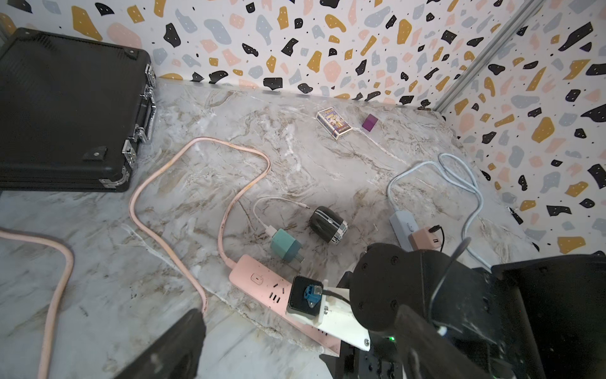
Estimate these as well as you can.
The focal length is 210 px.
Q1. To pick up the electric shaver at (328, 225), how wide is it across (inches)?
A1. roughly 2.7 in

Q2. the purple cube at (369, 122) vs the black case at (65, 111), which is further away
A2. the purple cube

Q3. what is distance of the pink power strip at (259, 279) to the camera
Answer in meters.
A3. roughly 0.317 m

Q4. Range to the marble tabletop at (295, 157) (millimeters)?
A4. roughly 491 mm

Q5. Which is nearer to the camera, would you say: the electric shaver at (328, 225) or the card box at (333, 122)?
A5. the electric shaver

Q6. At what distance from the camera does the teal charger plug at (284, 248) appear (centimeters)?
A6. roughly 33.8 cm

